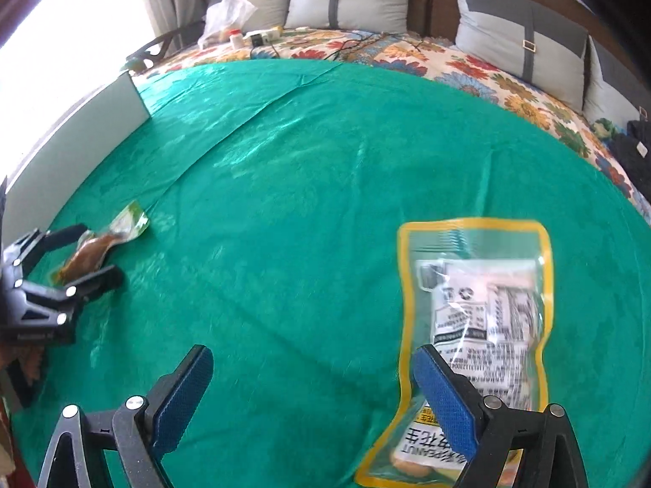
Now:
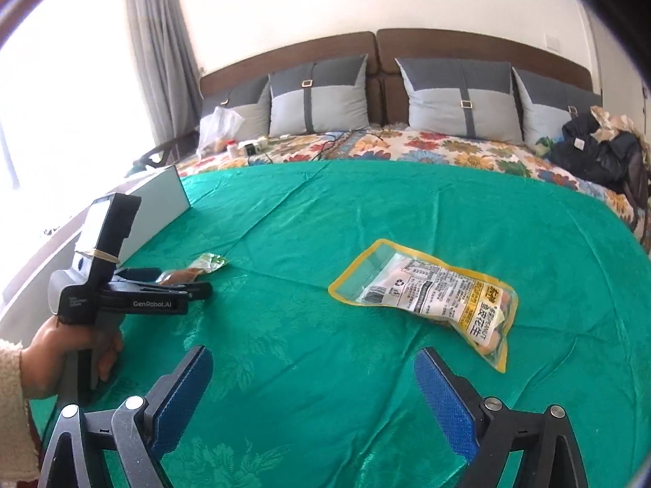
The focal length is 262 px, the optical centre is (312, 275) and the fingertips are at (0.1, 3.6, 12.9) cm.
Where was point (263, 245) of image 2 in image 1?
[200, 198]
